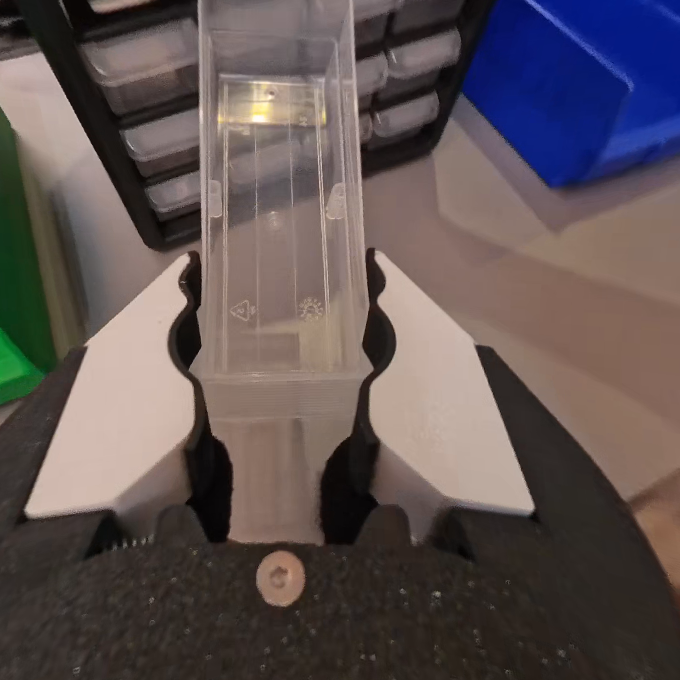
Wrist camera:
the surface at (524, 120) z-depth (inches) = 13.9
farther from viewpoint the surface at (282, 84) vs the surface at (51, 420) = surface at (282, 84)
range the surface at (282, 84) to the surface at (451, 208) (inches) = 8.5
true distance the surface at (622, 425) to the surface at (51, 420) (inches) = 12.7
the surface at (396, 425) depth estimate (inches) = 3.1
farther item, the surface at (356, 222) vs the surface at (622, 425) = surface at (622, 425)
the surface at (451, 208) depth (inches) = 13.6
